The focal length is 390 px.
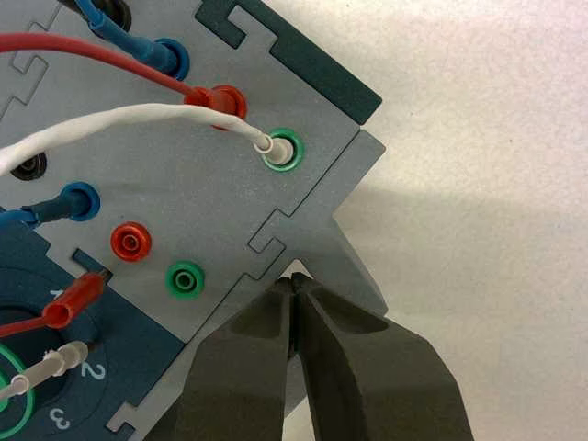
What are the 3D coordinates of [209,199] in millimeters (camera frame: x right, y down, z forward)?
(-29, -7, 130)

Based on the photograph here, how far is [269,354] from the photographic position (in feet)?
0.259

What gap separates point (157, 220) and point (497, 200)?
0.371 ft

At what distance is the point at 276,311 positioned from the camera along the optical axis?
10.2 cm

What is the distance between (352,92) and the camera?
119 millimetres

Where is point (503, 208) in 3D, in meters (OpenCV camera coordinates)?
(0.068, -0.004, 0.131)

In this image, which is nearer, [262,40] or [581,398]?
[262,40]

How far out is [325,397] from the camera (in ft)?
0.346

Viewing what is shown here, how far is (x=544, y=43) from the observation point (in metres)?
0.119

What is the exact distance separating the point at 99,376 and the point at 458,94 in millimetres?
165

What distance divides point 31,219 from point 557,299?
0.168 metres

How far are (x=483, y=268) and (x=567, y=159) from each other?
0.042 m

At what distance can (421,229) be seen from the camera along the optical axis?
0.134 m

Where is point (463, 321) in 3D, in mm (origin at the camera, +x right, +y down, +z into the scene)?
(59, 36, 142)

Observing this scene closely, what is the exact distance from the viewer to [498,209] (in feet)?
0.431

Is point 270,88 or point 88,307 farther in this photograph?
point 88,307

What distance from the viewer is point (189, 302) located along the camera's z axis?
5.49 inches

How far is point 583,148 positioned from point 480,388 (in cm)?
8.9

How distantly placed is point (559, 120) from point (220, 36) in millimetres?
106

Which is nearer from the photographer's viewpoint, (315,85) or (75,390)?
(315,85)

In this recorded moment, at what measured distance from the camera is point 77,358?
0.400ft
